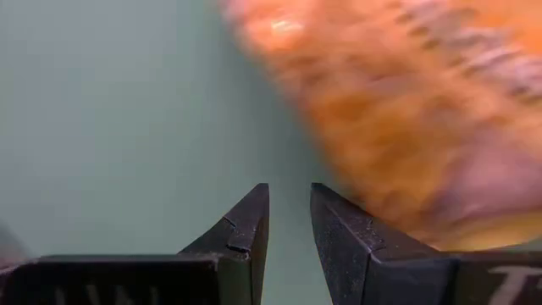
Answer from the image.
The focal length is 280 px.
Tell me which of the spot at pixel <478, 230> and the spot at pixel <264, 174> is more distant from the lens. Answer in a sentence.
The spot at pixel <264, 174> is further.
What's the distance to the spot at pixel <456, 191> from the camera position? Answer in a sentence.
It's 8.3 centimetres away.
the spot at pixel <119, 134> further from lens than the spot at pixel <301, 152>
yes
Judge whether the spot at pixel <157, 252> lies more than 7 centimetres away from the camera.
yes
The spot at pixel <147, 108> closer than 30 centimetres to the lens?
yes
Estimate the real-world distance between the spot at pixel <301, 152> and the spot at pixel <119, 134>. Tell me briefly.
roughly 11.3 centimetres
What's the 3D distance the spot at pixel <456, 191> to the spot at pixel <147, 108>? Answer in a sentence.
I'd say 14.9 centimetres.
